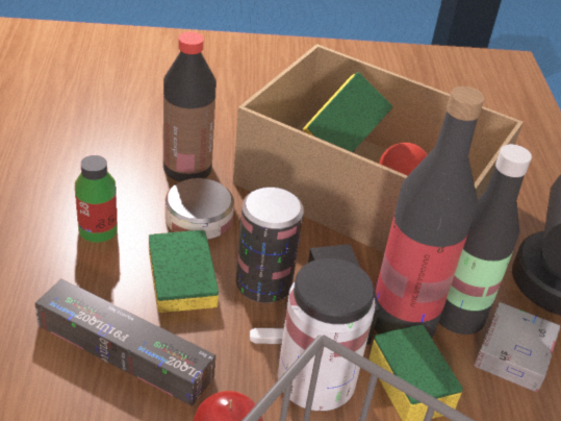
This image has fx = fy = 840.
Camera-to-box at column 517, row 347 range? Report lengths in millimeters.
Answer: Approximately 900 mm.
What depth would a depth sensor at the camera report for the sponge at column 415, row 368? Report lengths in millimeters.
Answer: Its depth is about 847 mm.
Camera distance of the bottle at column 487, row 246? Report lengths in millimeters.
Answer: Looks like 857 mm.
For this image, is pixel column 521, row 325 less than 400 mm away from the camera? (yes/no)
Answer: no
